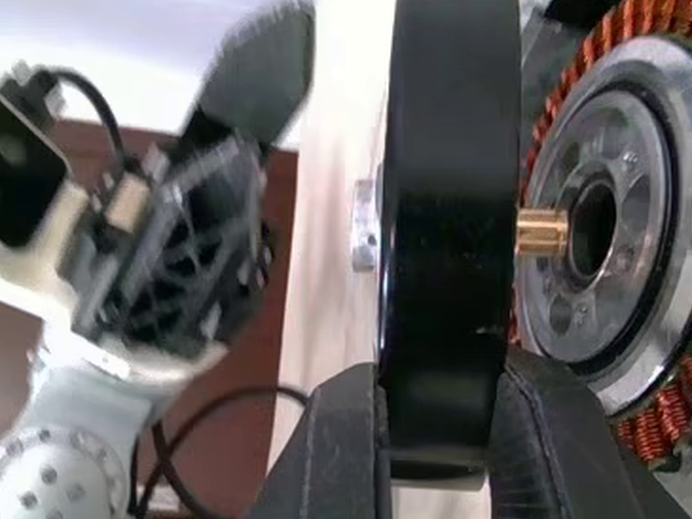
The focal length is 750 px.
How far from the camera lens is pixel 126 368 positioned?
0.263 m

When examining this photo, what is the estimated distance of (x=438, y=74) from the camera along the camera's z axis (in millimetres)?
86

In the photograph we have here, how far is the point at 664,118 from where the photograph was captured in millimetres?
111

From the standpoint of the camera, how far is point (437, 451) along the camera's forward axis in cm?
9.3

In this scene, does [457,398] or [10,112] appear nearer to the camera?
[457,398]

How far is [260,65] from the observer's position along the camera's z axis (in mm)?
225

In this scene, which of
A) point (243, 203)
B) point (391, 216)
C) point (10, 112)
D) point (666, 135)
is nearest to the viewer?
point (391, 216)

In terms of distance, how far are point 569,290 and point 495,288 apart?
0.051 metres

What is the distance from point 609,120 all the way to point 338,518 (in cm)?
9.1

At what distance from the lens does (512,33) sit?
0.294 ft

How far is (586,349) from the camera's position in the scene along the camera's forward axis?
0.390 feet

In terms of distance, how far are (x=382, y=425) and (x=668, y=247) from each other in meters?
0.053

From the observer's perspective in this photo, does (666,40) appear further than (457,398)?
Yes

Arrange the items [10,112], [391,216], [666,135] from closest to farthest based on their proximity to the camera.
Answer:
[391,216], [666,135], [10,112]

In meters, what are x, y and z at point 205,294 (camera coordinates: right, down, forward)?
(-0.040, 0.010, 0.215)

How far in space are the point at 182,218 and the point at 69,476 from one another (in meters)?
0.138

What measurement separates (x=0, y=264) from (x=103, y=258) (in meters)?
0.030

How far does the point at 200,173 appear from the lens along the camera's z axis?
19.2cm

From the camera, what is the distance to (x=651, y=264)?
10.6 centimetres

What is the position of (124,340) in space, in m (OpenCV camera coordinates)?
(-0.068, 0.025, 0.229)

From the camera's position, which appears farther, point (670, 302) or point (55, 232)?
point (55, 232)

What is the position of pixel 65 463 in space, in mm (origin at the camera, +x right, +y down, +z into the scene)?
(-107, 78, 279)

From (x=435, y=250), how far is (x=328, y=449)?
1.00 inches
